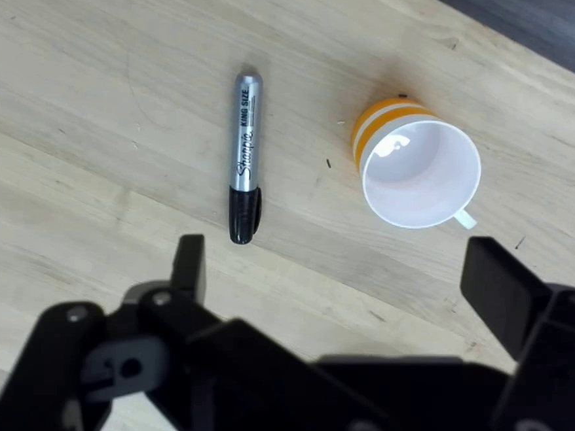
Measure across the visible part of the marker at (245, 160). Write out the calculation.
Actual span ≈ 14.1 cm
Edges: (245, 70), (245, 244)
Span in the image = 244 - 70 = 174 px
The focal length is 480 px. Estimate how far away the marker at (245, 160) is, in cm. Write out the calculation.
Depth = focal length * actual span / span in the image = 480 * 14.1 / 174 = 38.9 cm
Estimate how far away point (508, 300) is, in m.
0.13
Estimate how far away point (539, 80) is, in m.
0.35
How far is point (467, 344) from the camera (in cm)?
45.3
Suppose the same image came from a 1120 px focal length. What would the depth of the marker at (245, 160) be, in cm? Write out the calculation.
Depth = focal length * actual span / span in the image = 1120 * 14.1 / 174 = 90.8 cm
